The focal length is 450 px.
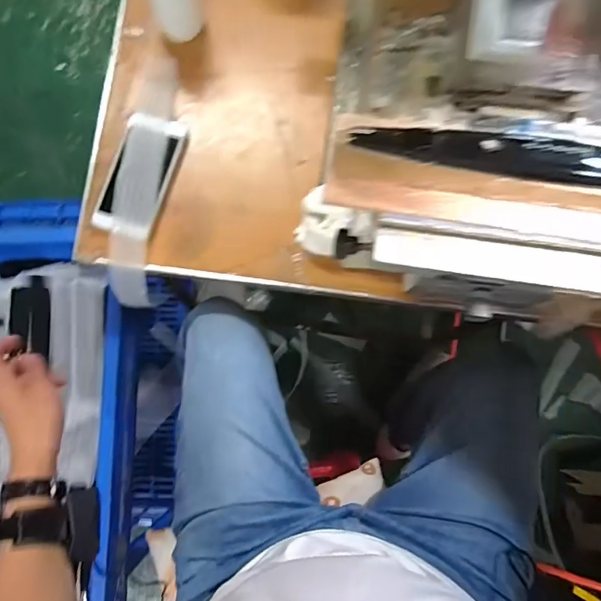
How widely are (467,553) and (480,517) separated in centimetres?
5.1

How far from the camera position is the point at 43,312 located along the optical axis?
64.9 cm

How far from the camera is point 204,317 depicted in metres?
0.592

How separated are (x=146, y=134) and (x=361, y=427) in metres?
0.940

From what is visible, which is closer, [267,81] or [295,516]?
[295,516]

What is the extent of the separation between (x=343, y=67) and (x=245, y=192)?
0.607 feet

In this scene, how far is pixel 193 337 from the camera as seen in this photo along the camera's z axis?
588mm

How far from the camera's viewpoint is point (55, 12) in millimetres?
1412

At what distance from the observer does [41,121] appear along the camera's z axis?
4.493ft

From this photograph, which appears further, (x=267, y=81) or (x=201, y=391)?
(x=267, y=81)

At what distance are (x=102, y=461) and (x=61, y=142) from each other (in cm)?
115.2

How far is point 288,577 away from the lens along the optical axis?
382 millimetres

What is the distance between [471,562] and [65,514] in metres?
0.463

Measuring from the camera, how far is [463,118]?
1.204 ft

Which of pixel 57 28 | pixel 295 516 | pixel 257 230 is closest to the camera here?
pixel 295 516

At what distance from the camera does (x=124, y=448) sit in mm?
687

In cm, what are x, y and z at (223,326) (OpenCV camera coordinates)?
(-10.3, 3.6, 58.7)

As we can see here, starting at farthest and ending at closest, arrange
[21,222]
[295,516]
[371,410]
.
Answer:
[371,410] > [21,222] > [295,516]

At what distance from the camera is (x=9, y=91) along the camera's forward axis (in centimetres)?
134.6

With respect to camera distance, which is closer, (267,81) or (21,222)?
(267,81)

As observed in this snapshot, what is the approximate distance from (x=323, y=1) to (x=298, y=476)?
2.045 ft

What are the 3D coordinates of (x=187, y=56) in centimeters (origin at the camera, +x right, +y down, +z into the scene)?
(-15.3, -31.7, 63.2)

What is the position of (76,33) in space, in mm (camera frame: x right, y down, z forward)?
(-689, -803, 1417)
